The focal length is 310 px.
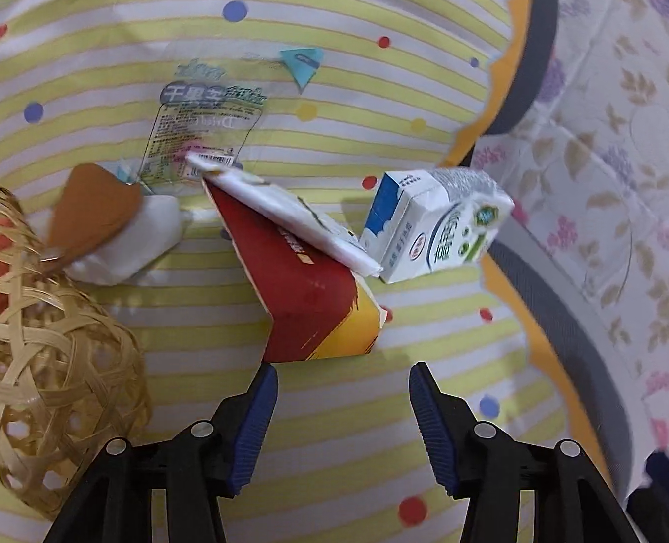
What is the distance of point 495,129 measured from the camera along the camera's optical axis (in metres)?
0.241

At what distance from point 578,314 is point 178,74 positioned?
0.571 meters

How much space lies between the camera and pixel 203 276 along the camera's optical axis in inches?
6.46

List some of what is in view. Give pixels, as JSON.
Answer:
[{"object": "red carton", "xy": [299, 284]}]

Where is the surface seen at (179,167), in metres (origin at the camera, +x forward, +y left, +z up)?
(0.184, 0.107, 0.074)

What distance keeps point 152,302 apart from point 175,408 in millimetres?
59

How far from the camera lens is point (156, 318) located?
0.444 ft

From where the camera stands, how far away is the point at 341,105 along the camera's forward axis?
19.4 centimetres

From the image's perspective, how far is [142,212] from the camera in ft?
0.450

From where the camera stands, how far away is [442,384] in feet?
0.511

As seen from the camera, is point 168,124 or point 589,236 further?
point 589,236

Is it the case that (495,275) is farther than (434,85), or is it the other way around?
(495,275)

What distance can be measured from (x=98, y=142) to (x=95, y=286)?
0.092 metres

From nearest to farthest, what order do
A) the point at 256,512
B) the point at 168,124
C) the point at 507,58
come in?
the point at 256,512 → the point at 168,124 → the point at 507,58

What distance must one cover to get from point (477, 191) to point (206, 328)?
18.5 cm

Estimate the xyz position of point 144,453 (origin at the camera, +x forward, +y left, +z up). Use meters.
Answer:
(0.062, 0.054, -0.049)

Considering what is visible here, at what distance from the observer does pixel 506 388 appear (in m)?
0.160

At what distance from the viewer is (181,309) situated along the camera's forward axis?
0.473ft
